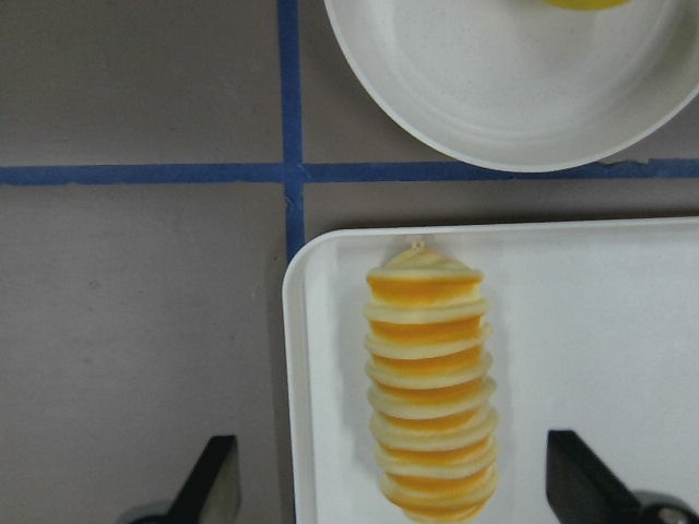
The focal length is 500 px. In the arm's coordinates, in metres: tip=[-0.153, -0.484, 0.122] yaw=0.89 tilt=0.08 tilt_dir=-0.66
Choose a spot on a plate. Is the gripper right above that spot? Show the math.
Plate: pixel (525, 86)
Spot straight below the gripper: (376, 347)
Offset right in the image ≈ 0.077 m
Offset up in the image ≈ 0.126 m
Image right, in the arm's axes = (cos(yaw), sin(yaw)) = (cos(0.89), sin(0.89)) = (0.629, 0.777)
Image up, in the arm's axes = (-sin(yaw), cos(yaw)) = (-0.777, 0.629)
Move = offset right × image right + offset up × image up = 0.077 × (0.629, 0.777) + 0.126 × (-0.777, 0.629) = (-0.049, 0.139) m
Target = tip + move = (-0.153, -0.484) + (-0.049, 0.139) = (-0.202, -0.345) m
Distance to move = √((-0.049)² + 0.139²) = 0.147 m
Lined up (within 0.02 m)? 0.147 ≥ 0.02, so no
